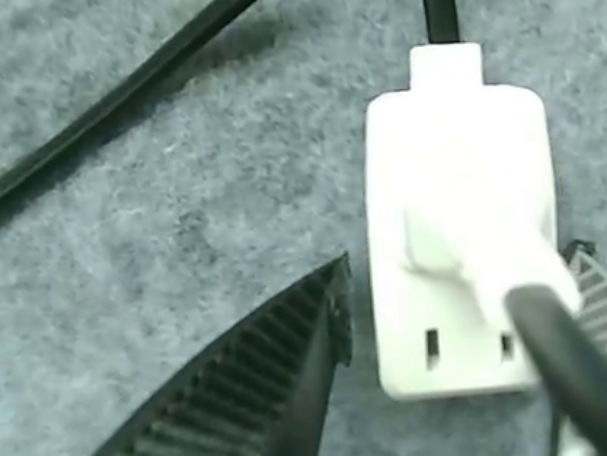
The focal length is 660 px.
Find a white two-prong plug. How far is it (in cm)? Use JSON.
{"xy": [460, 188], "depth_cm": 9.3}
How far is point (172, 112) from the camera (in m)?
0.118
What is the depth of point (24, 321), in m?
0.126
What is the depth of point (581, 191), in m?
0.117
